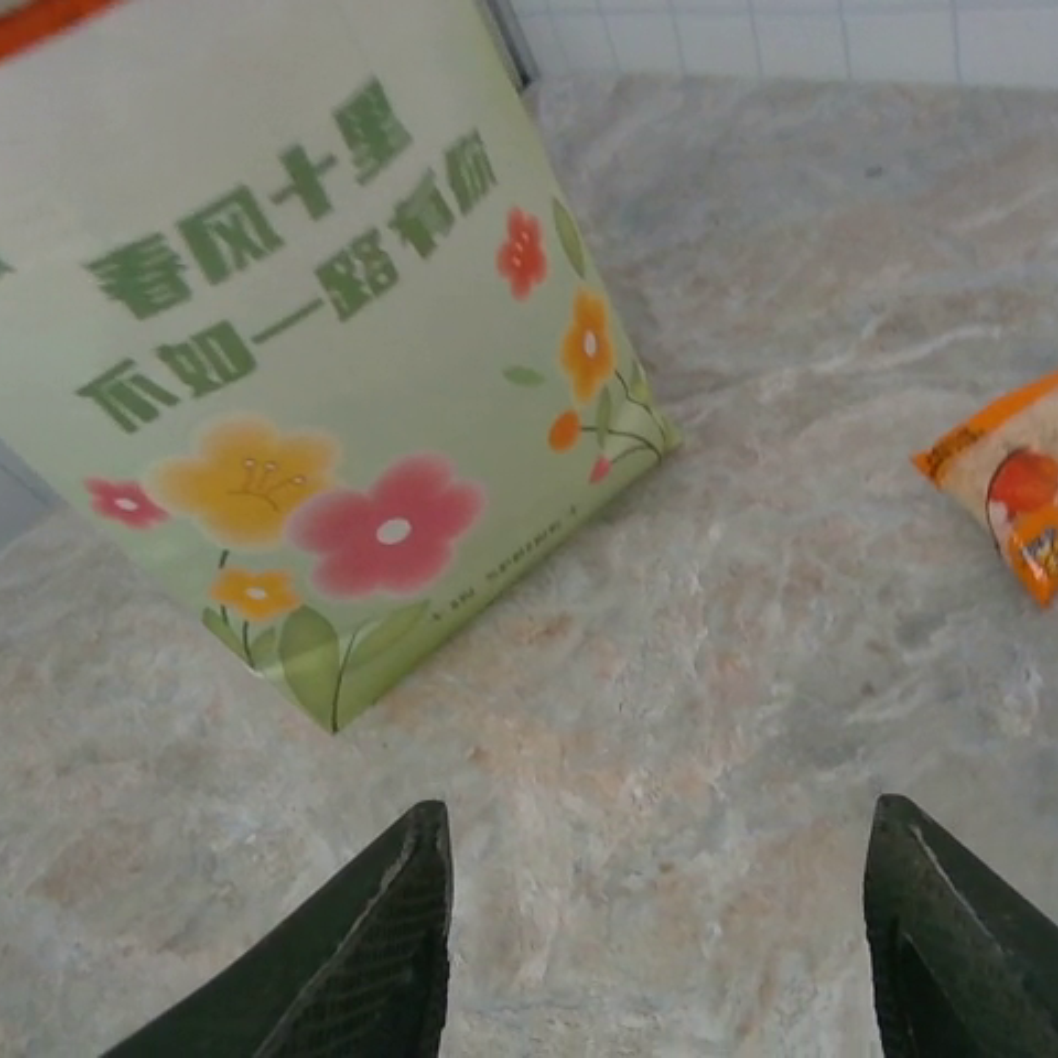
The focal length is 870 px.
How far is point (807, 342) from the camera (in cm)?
42.8
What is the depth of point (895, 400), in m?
0.39
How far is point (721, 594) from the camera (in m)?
0.35
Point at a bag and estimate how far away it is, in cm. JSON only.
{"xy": [265, 285], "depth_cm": 22.9}
